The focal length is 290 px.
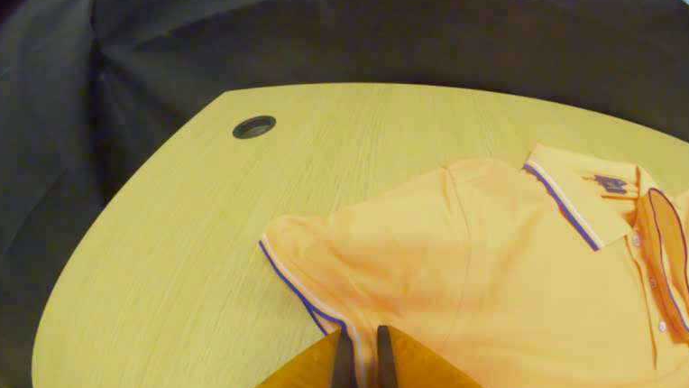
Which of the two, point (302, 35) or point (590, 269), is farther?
point (302, 35)

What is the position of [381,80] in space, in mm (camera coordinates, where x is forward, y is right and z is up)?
(429, 56, 207)

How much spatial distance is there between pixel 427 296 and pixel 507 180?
13.9cm

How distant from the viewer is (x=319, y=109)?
0.376 m

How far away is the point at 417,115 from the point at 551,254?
24.4 centimetres

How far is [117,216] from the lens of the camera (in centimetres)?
25.5

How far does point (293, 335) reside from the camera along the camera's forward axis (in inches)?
5.92

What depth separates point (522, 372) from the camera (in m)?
0.109

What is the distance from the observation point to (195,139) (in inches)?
13.96

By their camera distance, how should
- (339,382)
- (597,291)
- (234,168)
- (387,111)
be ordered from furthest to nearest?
1. (387,111)
2. (234,168)
3. (597,291)
4. (339,382)

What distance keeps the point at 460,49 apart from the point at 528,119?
156 mm

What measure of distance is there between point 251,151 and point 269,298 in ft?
0.657

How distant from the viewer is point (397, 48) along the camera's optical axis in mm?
382

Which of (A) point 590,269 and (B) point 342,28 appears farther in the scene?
(B) point 342,28

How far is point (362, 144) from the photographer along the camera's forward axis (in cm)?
30.0

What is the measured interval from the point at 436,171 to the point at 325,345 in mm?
180

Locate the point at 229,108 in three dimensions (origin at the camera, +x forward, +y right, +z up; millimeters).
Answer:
(415, -183, 154)

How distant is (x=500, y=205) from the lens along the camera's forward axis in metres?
0.204

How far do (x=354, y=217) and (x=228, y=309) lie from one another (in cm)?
11.5

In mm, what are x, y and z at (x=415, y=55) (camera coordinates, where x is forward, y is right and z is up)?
(384, 103, 241)

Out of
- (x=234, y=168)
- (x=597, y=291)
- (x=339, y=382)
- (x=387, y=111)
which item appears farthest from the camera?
(x=387, y=111)

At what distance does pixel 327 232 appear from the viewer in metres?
0.195

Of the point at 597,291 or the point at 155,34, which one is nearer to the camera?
the point at 597,291
